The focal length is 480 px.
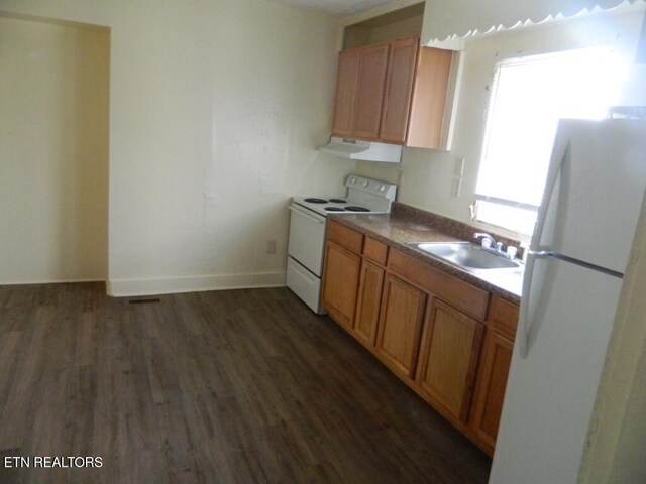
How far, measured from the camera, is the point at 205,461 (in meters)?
2.17

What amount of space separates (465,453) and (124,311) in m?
2.68

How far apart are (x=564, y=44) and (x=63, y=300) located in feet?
12.8

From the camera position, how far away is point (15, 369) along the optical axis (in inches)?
109

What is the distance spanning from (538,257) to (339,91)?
310cm

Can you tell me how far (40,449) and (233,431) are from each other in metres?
0.85

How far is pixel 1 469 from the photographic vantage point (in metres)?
1.99

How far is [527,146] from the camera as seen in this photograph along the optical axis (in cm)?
282

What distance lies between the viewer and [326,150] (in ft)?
14.5

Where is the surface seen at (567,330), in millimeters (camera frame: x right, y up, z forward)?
(791, -285, 1560)

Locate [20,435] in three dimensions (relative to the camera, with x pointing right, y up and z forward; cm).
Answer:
(-139, -89, 222)

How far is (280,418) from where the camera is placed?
2.54 m

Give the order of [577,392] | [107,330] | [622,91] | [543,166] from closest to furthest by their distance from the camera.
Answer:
[577,392]
[622,91]
[543,166]
[107,330]

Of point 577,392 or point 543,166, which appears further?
point 543,166

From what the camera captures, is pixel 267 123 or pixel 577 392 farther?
pixel 267 123

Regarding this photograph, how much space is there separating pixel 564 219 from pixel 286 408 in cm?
175

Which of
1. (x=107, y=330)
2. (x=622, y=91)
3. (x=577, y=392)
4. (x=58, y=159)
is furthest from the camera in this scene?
(x=58, y=159)

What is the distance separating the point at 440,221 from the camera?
3.48m

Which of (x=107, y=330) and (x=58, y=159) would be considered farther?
(x=58, y=159)

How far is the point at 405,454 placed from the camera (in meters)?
2.34

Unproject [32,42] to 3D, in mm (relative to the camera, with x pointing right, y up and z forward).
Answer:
(-2265, 1556, 3766)

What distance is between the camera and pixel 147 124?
386cm

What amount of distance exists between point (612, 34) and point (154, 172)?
325 centimetres
